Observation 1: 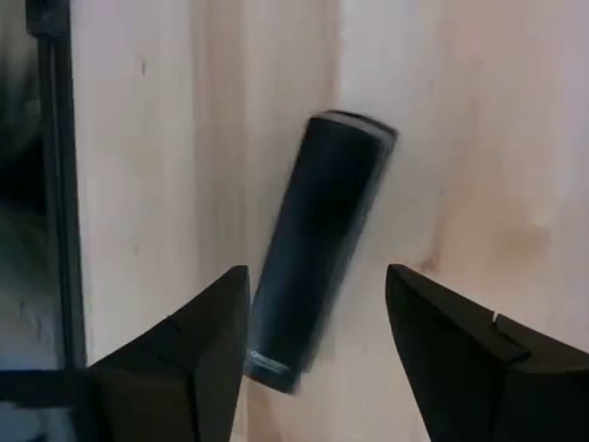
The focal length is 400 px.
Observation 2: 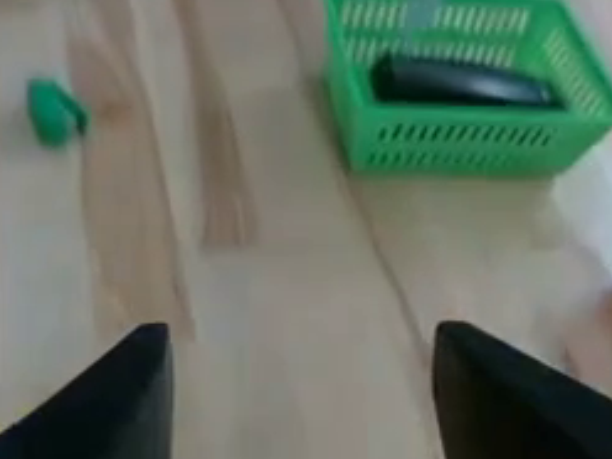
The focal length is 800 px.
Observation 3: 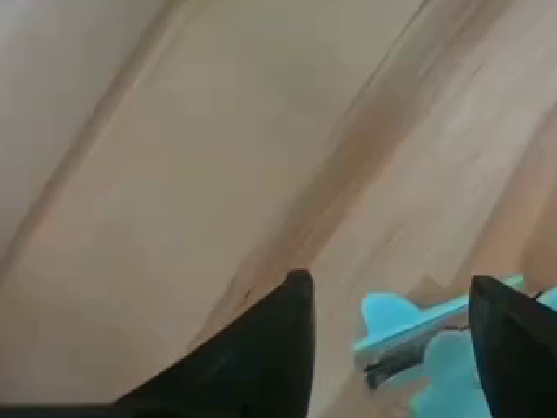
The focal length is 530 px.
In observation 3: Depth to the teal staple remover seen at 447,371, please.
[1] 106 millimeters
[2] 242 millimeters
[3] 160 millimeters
3
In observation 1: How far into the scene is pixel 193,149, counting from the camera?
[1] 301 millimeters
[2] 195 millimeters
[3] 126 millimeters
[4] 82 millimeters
2
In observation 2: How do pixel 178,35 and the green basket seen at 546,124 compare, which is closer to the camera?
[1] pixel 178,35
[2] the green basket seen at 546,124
2
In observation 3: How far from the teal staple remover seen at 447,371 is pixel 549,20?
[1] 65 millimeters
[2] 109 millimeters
2
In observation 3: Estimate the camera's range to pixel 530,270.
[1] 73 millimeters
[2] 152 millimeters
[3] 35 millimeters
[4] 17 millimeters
2
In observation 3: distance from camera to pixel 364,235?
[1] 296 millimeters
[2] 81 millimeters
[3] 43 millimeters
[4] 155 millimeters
4
